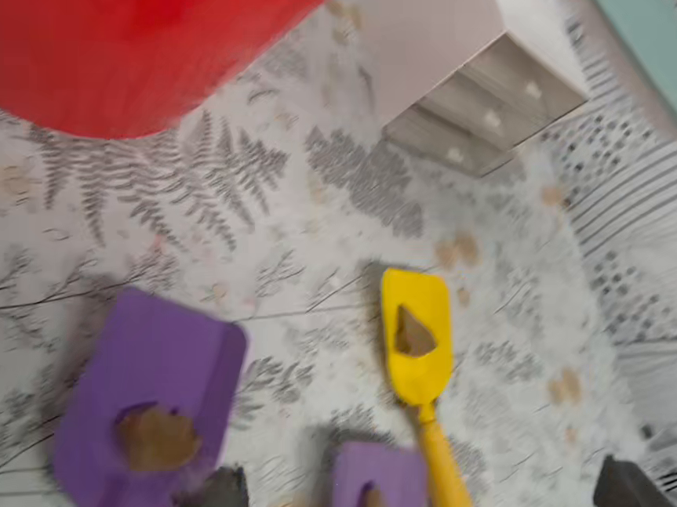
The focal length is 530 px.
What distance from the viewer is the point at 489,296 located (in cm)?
50.6

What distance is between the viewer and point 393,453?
33.4 cm

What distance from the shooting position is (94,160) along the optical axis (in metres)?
0.297

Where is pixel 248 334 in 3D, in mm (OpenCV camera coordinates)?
(-49, 42, 323)

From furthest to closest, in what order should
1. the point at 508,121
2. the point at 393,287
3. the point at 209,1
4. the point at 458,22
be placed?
1. the point at 508,121
2. the point at 458,22
3. the point at 393,287
4. the point at 209,1

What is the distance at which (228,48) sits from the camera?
240 millimetres

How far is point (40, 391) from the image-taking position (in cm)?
25.1

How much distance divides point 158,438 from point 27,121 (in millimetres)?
157

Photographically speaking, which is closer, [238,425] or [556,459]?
[238,425]

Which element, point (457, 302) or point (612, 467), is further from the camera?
point (457, 302)

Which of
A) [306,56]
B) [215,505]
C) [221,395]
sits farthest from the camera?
[306,56]

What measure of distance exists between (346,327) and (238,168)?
12.3 centimetres

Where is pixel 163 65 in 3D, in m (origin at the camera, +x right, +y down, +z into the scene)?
(-0.076, -0.079, 0.242)

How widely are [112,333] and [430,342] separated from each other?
220 millimetres

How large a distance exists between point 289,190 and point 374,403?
0.147 metres

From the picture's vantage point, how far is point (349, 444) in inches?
12.38

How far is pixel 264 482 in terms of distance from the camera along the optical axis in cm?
30.1

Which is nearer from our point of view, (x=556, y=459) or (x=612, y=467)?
(x=612, y=467)

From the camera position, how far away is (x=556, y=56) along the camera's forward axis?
444 millimetres

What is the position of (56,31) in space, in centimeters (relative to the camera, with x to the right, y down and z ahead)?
(-11.1, -8.4, 22.1)

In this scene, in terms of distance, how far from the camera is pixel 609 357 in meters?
0.629

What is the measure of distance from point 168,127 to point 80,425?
0.157m

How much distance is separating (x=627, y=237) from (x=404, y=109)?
449 millimetres
